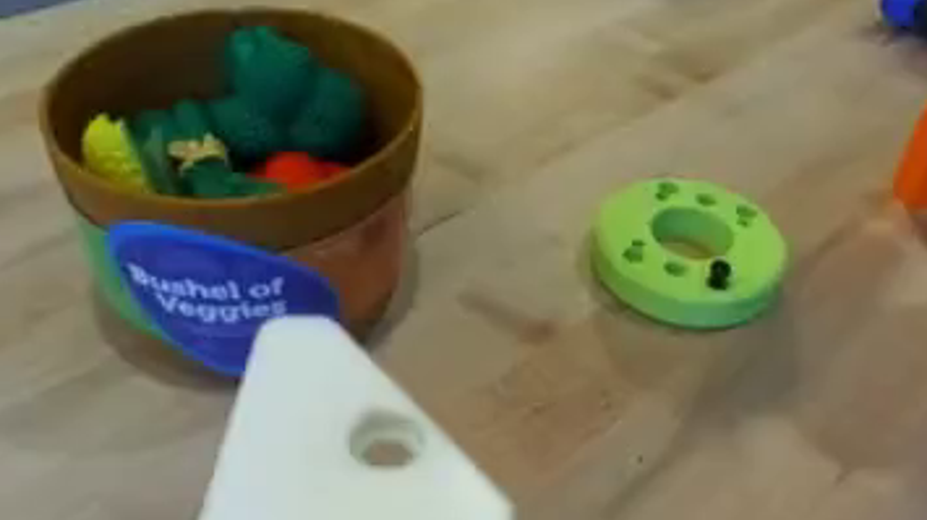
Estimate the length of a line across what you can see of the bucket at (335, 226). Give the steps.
Actual size ≈ 12.0 cm
Opposite edges: (56, 175), (414, 170)
Size in pixels = √((414 − 56)² + (175 − 170)²) = 358 px
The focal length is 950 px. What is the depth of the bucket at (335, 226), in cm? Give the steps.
Depth = focal length × actual size ÷ size in pixels = 950 × 12.0 ÷ 358 = 31.8 cm
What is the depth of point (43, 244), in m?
0.426
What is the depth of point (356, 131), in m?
0.394
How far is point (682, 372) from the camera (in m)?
0.396
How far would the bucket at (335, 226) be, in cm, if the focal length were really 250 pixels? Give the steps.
Depth = focal length × actual size ÷ size in pixels = 250 × 12.0 ÷ 358 = 8.4 cm
